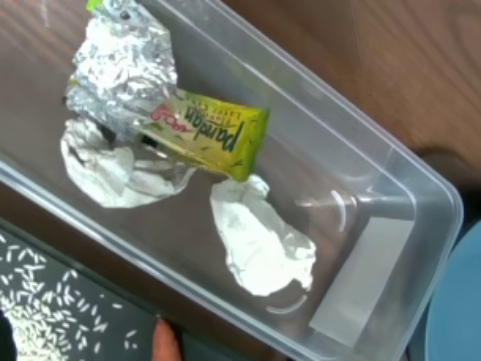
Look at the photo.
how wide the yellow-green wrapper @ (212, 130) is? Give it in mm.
69 mm.
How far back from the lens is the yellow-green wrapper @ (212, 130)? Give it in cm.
32.2 cm.
